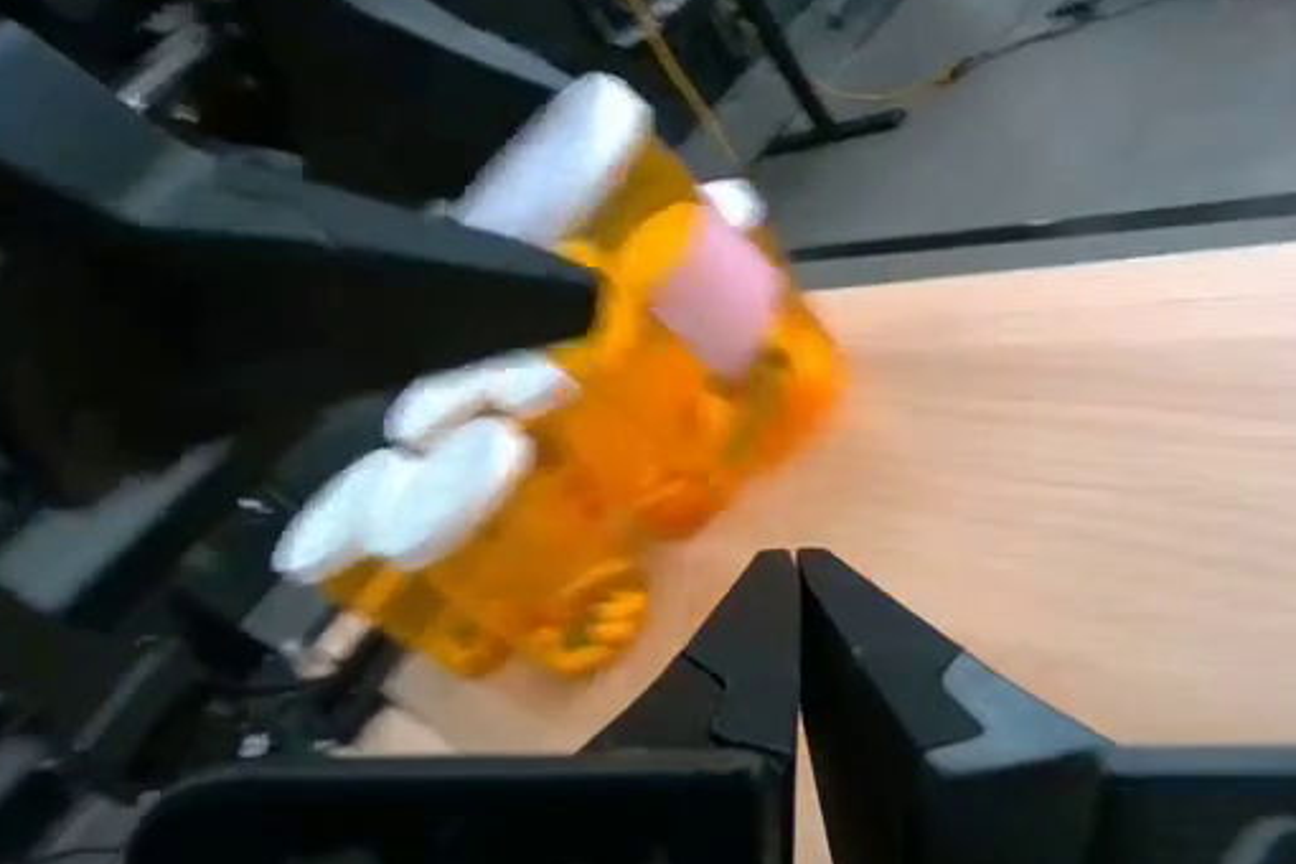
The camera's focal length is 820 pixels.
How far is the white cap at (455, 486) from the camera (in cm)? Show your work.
Real size ≈ 4.3 cm
Edges: (386, 556), (514, 428)
Size in the image = √((514 - 386)² + (556 - 428)²) = 181 px
Distance = focal length × real size / size in the image = 820 × 4.3 / 181 = 19.5 cm
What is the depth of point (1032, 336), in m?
0.21
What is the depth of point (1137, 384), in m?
0.18
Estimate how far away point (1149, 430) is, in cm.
17.0
